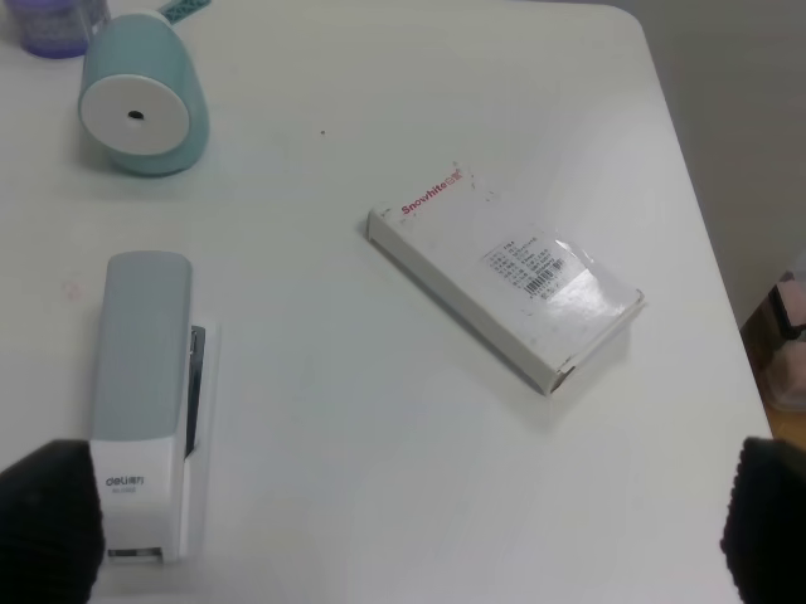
If the picture were mirrored top-to-bottom, would the stapler at (145, 391) then sit nearer the top edge than the sharpener at (140, 106)? yes
If this photo were turned upside down, which would then appear higher in it: the stapler at (145, 391) or the sharpener at (140, 106)? the stapler
